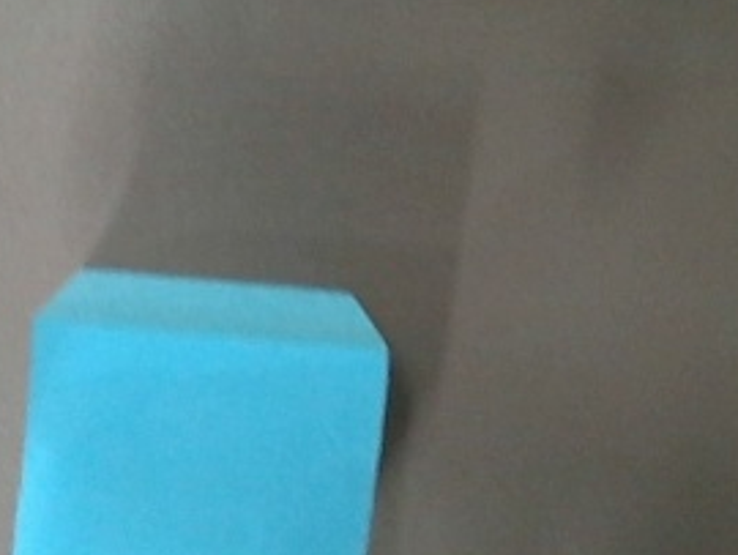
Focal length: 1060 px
Q: The surface at [444, 176] from the surface at [490, 277], distance? Say it as you would aloud.
A: twenty-four millimetres
Q: What depth would a depth sensor at the camera report for the surface at [594, 310]? Say it as you would aloud.
A: two hundred thirty-five millimetres
Q: Which is the more faraway one, the surface at [444, 176] or the surface at [56, 438]?
A: the surface at [444, 176]
Q: Distance of the surface at [20, 293] from the lens? Say it as you would aloud.
A: two hundred twenty-two millimetres
